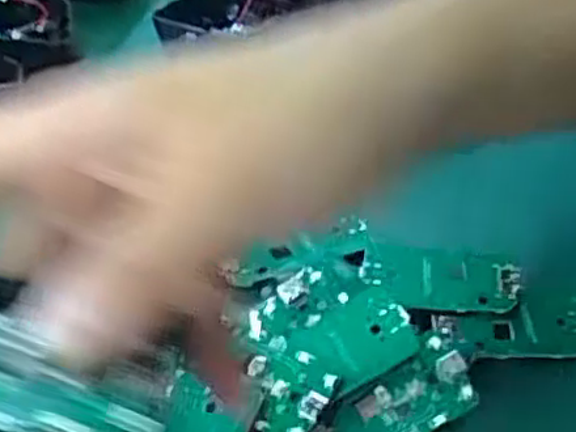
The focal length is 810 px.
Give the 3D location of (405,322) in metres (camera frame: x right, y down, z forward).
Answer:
(0.043, 0.039, 0.288)

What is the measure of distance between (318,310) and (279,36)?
12.7 centimetres

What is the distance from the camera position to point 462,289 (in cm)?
30.8

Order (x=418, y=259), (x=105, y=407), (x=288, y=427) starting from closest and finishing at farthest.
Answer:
1. (x=105, y=407)
2. (x=288, y=427)
3. (x=418, y=259)

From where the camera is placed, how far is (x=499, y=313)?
0.302 meters

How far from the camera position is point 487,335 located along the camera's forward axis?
0.978 ft

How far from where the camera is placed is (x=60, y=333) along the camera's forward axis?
18.7 cm

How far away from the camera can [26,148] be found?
0.190 metres

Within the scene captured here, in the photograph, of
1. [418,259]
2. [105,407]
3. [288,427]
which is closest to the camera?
[105,407]

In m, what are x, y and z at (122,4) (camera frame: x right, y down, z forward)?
(-0.084, -0.112, 0.466)

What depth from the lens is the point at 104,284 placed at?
18.4 centimetres

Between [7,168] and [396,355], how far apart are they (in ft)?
0.475

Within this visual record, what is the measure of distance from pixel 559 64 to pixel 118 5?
294mm

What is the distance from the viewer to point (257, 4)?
422 mm

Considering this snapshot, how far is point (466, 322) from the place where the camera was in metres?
0.301

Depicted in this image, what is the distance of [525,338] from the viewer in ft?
0.976

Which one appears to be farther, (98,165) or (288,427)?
(288,427)

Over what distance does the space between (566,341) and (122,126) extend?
0.193 metres

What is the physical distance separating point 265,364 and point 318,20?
13.4cm

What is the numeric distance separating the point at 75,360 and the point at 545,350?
0.180 m

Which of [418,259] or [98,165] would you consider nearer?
[98,165]

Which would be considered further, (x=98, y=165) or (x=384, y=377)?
(x=384, y=377)

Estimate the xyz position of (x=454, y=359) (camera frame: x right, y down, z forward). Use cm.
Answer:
(6.0, 5.1, 28.0)
